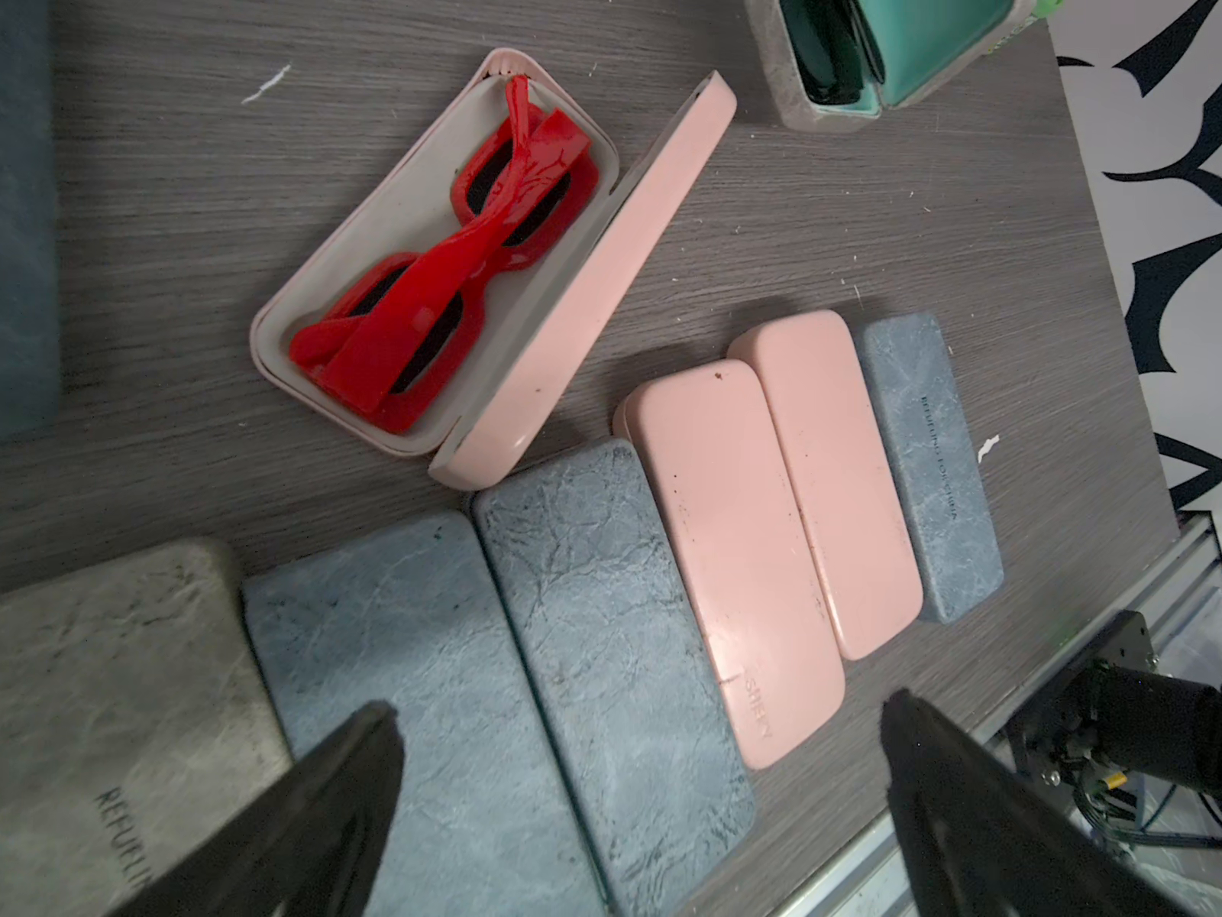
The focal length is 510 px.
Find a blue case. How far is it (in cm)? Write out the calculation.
Pixel: (573, 536)
Endpoints: (542, 710), (706, 652)
Apparent span = √((706 − 542)² + (710 − 652)²) = 174 px
Actual span ≈ 6.6 cm
Depth = focal length × actual span / apparent span = 510 × 6.6 / 174 = 19.3 cm
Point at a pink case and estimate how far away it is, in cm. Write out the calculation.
Pixel: (797, 351)
Endpoints: (780, 319), (898, 633)
Apparent span = √((898 − 780)² + (633 − 319)²) = 335 px
Actual span ≈ 16.0 cm
Depth = focal length × actual span / apparent span = 510 × 16.0 / 335 = 24.4 cm
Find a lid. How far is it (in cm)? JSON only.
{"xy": [588, 278], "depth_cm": 14.8}
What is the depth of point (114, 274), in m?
0.162
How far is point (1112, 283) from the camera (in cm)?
50.4
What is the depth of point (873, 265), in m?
0.336
